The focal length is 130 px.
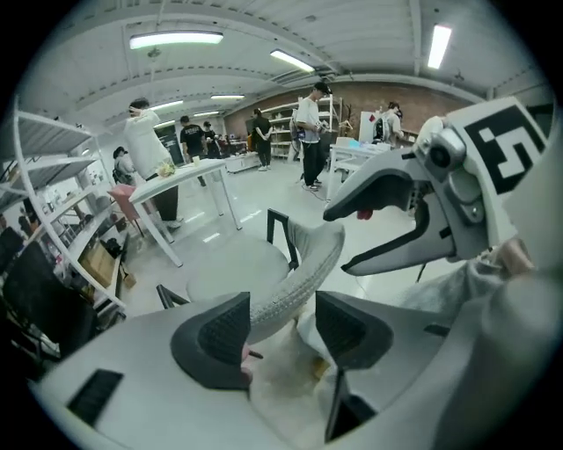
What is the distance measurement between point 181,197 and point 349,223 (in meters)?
3.344

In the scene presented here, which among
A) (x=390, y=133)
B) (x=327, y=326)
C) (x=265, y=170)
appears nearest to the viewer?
(x=327, y=326)

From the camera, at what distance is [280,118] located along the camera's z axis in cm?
398.6

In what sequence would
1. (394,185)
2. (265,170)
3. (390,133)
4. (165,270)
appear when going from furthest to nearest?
(265,170) > (390,133) > (165,270) > (394,185)

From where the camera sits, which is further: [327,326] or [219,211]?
[219,211]

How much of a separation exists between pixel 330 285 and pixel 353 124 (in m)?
3.941

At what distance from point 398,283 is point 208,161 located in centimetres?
198.1

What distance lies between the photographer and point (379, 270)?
99 mm

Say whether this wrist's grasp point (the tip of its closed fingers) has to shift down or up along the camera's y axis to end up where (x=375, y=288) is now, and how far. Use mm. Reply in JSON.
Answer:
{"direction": "down", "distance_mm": 424}

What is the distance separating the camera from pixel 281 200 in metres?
2.016

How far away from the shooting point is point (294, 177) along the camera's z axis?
291.3cm

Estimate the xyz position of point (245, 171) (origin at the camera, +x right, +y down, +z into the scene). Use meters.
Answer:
(-1.078, -1.578, 3.627)

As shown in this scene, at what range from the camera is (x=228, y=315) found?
0.062 metres

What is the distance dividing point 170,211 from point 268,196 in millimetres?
1512

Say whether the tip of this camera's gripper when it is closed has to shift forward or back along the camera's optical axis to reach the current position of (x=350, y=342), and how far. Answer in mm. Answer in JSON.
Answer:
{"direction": "back", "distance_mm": 60}

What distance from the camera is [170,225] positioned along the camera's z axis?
5.183 feet

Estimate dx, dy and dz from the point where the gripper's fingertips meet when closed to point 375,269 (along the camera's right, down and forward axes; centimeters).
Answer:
(7.4, -1.5, -0.9)

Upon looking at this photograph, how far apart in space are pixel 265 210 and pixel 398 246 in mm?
1765

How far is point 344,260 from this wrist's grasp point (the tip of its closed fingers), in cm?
111.4

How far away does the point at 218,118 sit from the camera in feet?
16.109

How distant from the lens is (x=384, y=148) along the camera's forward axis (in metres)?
1.253

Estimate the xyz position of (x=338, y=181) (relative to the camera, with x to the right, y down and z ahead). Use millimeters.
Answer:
(1134, -914, 2532)

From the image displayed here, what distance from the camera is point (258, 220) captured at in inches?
64.52

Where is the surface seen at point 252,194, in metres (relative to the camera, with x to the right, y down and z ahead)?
(-0.550, -0.557, 2.290)

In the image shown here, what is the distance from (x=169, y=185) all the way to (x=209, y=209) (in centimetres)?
121.5

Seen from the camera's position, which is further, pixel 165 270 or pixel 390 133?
pixel 390 133

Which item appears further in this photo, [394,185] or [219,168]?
[219,168]
